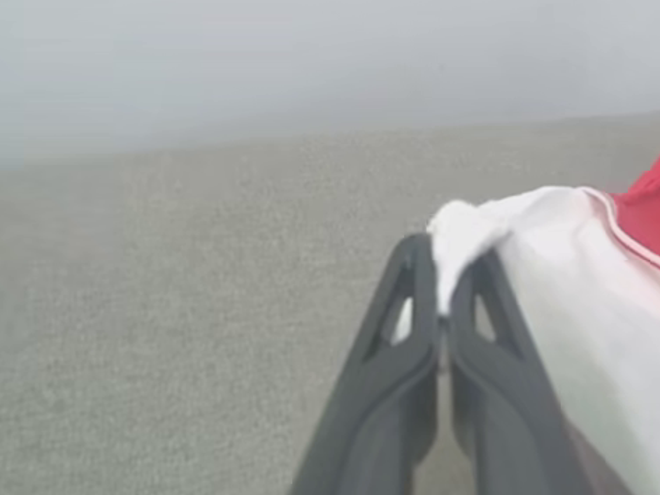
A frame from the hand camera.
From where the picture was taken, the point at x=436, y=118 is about 0.744 meters away.
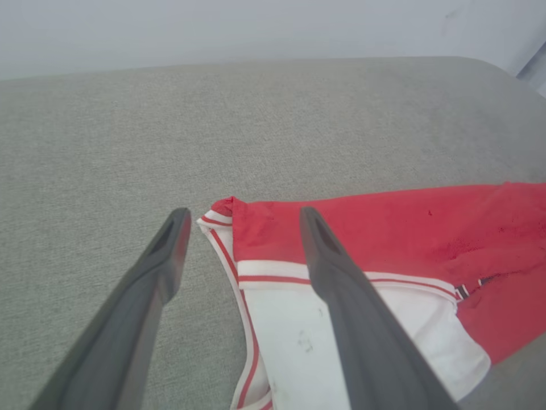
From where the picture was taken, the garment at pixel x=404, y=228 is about 0.264 meters away.
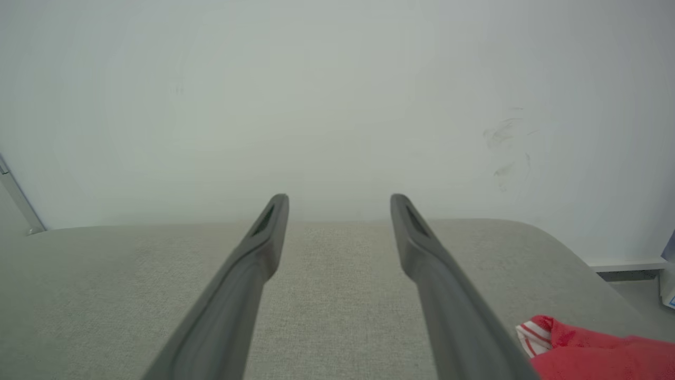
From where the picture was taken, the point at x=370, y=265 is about 0.360 meters away.
